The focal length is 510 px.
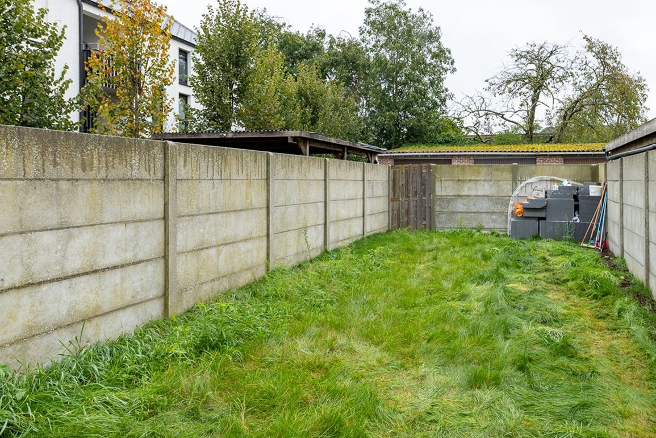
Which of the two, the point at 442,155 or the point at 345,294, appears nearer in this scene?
the point at 345,294

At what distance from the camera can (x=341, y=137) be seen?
25.7 meters

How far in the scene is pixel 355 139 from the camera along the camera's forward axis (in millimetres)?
27185

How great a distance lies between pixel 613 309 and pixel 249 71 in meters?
12.2

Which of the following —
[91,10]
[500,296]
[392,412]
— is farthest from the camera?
[91,10]

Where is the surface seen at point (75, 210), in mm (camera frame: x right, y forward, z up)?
(-1582, 3614, 60)

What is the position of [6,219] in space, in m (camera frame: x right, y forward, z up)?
(-1.70, 3.11, 0.00)

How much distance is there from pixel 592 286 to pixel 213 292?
423cm

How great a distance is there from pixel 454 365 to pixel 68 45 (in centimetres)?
1750

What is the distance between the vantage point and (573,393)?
2992 millimetres

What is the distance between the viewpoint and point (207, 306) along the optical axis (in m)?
4.90

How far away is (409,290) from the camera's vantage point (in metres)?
5.70

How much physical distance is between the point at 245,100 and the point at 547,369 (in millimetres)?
12642

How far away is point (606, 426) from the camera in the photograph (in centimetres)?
258

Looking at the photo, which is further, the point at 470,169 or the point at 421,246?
the point at 470,169

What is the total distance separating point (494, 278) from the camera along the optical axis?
6269 mm

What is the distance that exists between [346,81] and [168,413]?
2928 cm

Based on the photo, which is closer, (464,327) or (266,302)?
(464,327)

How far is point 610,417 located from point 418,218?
9.43m

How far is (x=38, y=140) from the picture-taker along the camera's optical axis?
3.31 meters

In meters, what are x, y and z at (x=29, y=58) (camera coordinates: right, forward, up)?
(-3.42, 6.63, 1.89)

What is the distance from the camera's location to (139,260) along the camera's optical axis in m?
4.23

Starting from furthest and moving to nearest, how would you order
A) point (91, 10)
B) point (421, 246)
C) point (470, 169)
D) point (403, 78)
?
point (403, 78) → point (91, 10) → point (470, 169) → point (421, 246)
